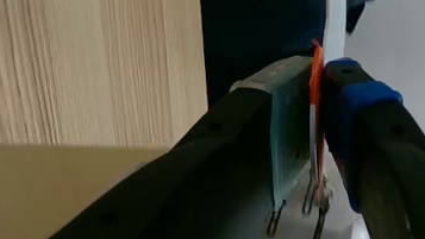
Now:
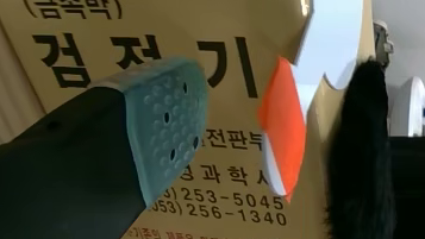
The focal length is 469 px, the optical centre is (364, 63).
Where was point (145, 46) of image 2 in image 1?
out of view
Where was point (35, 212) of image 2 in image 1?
on the gripper
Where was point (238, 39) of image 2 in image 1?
out of view
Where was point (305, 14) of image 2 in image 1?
out of view
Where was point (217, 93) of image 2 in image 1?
out of view
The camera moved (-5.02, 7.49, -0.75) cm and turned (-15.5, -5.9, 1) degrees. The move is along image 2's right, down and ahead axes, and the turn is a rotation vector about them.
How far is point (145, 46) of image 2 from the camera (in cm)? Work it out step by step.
Match in image 1: out of view, so can't triangulate
Estimated depth ≈ 13.6 cm
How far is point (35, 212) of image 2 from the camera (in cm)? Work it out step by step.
Match in image 1: it moves with the camera, so can't triangulate
Estimated depth ≈ 7.4 cm
